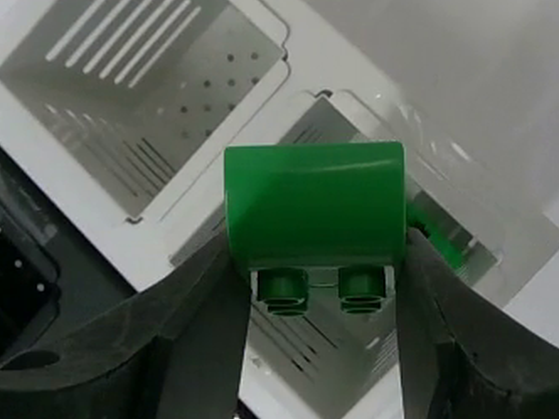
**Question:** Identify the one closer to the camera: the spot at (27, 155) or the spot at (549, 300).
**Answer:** spot at (27, 155)

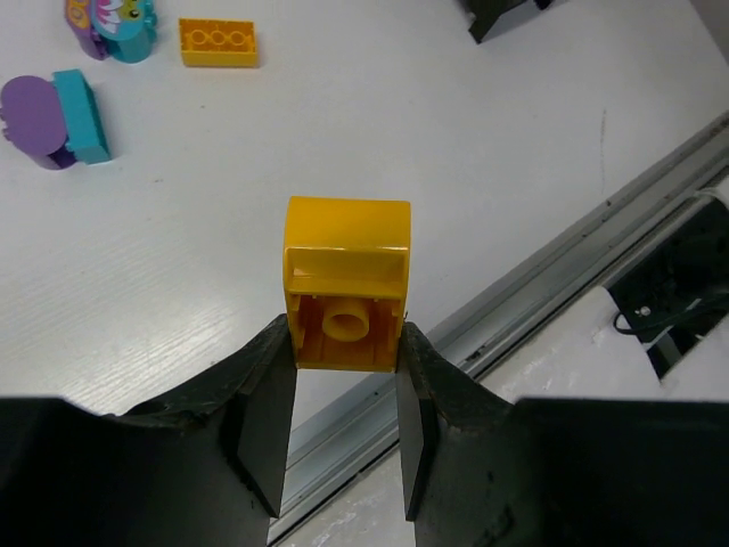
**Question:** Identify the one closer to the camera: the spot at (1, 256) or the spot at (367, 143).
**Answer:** spot at (1, 256)

